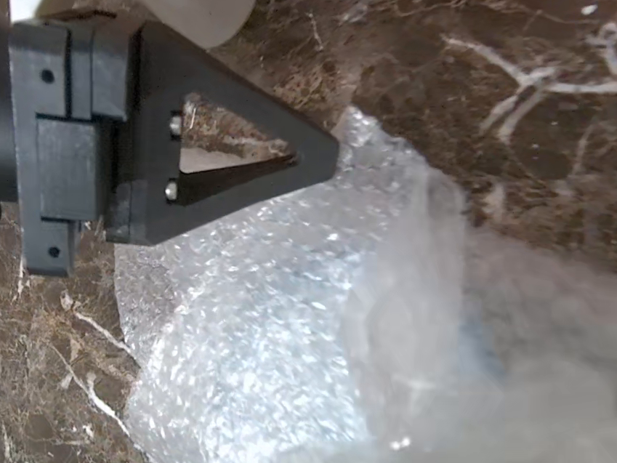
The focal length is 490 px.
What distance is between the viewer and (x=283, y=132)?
0.581 ft

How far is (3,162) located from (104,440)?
228 mm

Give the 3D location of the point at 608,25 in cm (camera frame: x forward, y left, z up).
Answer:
(20.5, -11.4, 7.3)

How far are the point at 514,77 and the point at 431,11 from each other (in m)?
0.052

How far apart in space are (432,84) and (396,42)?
1.17 inches

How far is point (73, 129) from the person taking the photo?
124 mm

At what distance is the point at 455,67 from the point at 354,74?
0.166ft

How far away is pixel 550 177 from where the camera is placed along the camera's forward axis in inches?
8.06

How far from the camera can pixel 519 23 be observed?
8.73 inches

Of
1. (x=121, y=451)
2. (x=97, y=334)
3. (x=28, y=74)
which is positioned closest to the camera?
(x=28, y=74)

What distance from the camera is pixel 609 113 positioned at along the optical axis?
0.199 m

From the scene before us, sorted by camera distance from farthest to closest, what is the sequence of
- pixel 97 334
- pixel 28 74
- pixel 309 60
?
1. pixel 97 334
2. pixel 309 60
3. pixel 28 74

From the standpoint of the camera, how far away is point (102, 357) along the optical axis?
32.2cm

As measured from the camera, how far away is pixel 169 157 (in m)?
0.159

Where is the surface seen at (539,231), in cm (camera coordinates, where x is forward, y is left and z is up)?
(20.3, -9.1, -0.1)

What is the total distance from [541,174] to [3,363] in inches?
16.24

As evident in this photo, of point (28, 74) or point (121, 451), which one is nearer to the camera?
point (28, 74)

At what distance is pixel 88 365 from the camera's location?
12.95 inches

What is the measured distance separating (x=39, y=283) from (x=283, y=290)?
0.282 meters

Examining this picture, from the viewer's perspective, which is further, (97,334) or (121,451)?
(97,334)

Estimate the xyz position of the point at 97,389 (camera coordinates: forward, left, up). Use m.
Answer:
(0.319, 0.146, -0.102)

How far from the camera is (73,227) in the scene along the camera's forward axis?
0.445ft
